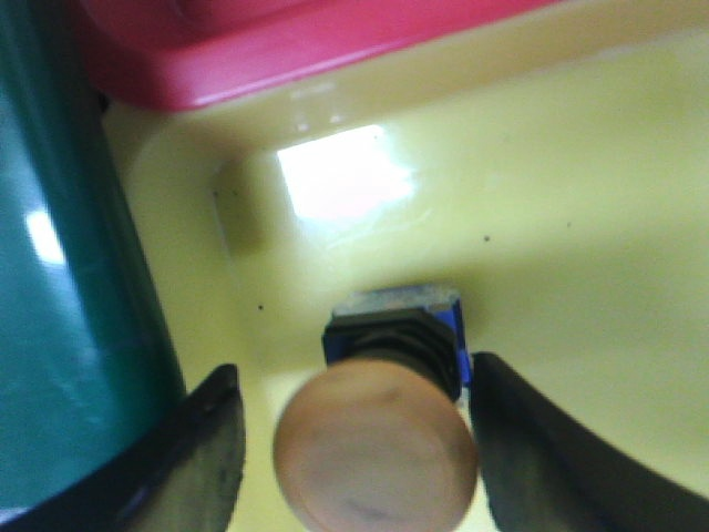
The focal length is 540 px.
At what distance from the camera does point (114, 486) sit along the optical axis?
7.2cm

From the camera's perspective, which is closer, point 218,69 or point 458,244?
point 218,69

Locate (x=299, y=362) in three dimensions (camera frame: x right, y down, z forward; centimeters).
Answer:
(-1.7, 3.7, 18.5)

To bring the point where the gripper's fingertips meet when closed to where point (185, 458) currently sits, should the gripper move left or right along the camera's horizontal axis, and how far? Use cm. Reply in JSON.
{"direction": "left", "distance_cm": 2.7}

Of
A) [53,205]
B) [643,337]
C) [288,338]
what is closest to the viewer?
[53,205]

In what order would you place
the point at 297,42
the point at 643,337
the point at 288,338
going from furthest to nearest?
1. the point at 288,338
2. the point at 643,337
3. the point at 297,42

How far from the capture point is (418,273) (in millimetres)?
173

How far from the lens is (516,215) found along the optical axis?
16.4 cm

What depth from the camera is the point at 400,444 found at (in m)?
0.100

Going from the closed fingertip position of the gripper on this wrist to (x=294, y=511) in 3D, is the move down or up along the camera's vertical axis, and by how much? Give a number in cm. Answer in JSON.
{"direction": "down", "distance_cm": 1.9}

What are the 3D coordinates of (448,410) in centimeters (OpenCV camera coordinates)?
(1.8, 2.9, 10.2)

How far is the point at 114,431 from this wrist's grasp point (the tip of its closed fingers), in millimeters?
55

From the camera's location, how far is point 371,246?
174 mm

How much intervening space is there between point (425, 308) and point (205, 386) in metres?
0.065

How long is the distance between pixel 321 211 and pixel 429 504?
97 millimetres

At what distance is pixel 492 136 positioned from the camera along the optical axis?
0.161m

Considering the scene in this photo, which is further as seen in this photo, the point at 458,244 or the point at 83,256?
the point at 458,244

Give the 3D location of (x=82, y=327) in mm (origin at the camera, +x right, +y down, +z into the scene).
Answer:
(-57, 16, 117)

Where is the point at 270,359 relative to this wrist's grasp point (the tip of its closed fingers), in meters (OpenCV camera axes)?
(-0.030, 0.004, 0.070)

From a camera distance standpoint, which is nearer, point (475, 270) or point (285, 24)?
point (285, 24)

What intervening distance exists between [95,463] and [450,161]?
12.2 centimetres

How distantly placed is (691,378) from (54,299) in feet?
0.563

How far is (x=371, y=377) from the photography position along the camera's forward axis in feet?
0.334

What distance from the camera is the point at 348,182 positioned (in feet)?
0.560

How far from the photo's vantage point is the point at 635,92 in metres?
0.152

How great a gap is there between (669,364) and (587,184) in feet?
0.193

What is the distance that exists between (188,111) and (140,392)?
72mm
